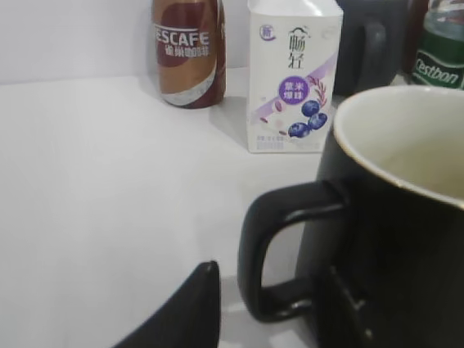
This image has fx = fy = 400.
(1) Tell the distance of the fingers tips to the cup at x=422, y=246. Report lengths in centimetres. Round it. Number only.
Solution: 5
